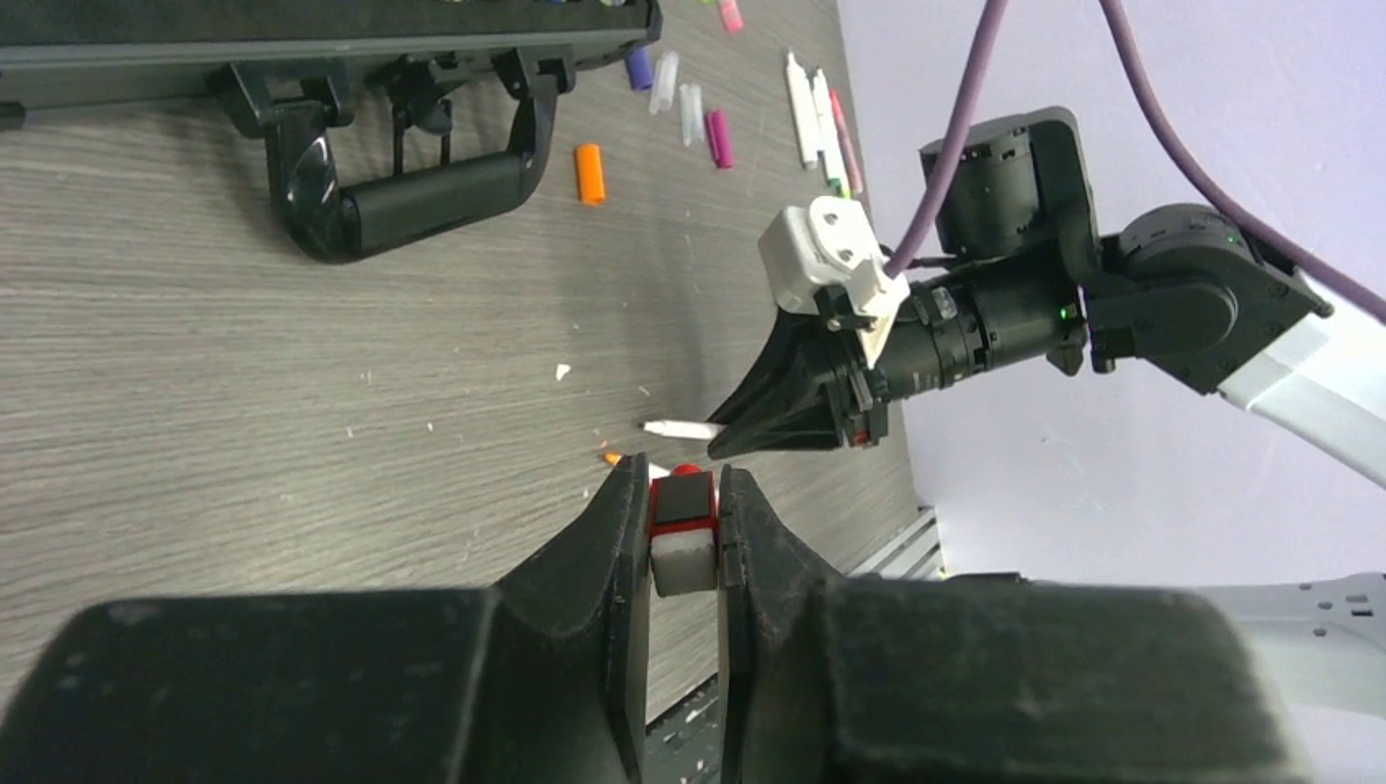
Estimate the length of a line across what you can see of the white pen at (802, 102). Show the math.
Actual size ≈ 10.6 cm
Opposite edges: (793, 54), (815, 168)
Size in pixels = √((815 - 793)² + (168 - 54)²) = 116 px
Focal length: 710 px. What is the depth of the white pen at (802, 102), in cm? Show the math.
Depth = focal length × actual size / size in pixels = 710 × 10.6 / 116 = 64.9 cm
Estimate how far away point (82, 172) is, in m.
0.205
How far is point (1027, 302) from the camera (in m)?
0.345
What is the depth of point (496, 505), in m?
0.312
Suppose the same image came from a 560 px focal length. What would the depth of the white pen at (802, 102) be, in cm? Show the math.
Depth = focal length × actual size / size in pixels = 560 × 10.6 / 116 = 51.2 cm
